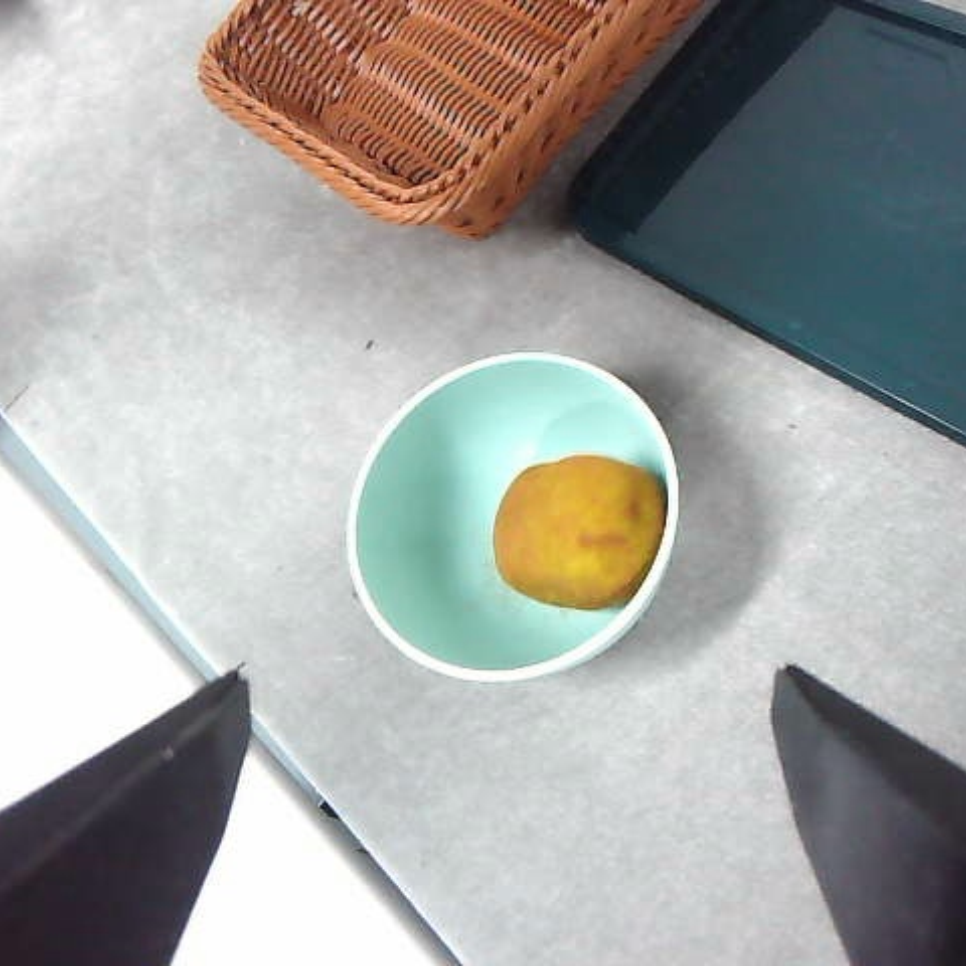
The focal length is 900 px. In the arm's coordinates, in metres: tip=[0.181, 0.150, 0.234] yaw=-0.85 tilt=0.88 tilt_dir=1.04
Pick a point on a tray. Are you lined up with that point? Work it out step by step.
Tray: pixel (898, 222)
Spot straight below the gripper: (734, 834)
Error right in the picture ≈ 0.087 m
Error up in the picture ≈ 0.222 m
Picture right, in the arm's axes = (cos(yaw), sin(yaw)) = (cos(-0.85), sin(-0.85)) = (0.660, -0.751)
Picture up, in the arm's axes = (-sin(yaw), cos(yaw)) = (0.751, 0.660)
Move = error right × picture right + error up × picture up = 0.087 × (0.660, -0.751) + 0.222 × (0.751, 0.660) = (0.224, 0.081) m
Goal = tip + move = (0.181, 0.150) + (0.224, 0.081) = (0.405, 0.231) m
Distance to move = √(0.224² + 0.081²) = 0.238 m
Lined up (within 0.02 m)? 0.238 ≥ 0.02, so no
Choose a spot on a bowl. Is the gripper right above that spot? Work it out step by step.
Bowl: pixel (435, 524)
Spot straight below the gripper: (734, 834)
Error right in the picture ≈ -0.100 m
Error up in the picture ≈ 0.112 m
Picture right, in the arm's axes = (cos(yaw), sin(yaw)) = (cos(-0.85), sin(-0.85)) = (0.660, -0.751)
Picture up, in the arm's axes = (-sin(yaw), cos(yaw)) = (0.751, 0.660)
Move = error right × picture right + error up × picture up = -0.100 × (0.660, -0.751) + 0.112 × (0.751, 0.660) = (0.018, 0.149) m
Goal = tip + move = (0.181, 0.150) + (0.018, 0.149) = (0.199, 0.299) m
Distance to move = √(0.018² + 0.149²) = 0.150 m
Lined up (within 0.02 m)? 0.150 ≥ 0.02, so no
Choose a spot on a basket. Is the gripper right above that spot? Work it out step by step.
Basket: pixel (425, 91)
Spot straight below the gripper: (734, 834)
Error right in the picture ≈ -0.114 m
Error up in the picture ≈ 0.349 m
Picture right, in the arm's axes = (cos(yaw), sin(yaw)) = (cos(-0.85), sin(-0.85)) = (0.660, -0.751)
Picture up, in the arm's axes = (-sin(yaw), cos(yaw)) = (0.751, 0.660)
Move = error right × picture right + error up × picture up = -0.114 × (0.660, -0.751) + 0.349 × (0.751, 0.660) = (0.187, 0.316) m
Goal = tip + move = (0.181, 0.150) + (0.187, 0.316) = (0.368, 0.466) m
Distance to move = √(0.187² + 0.316²) = 0.367 m
Lined up (within 0.02 m)? 0.367 ≥ 0.02, so no
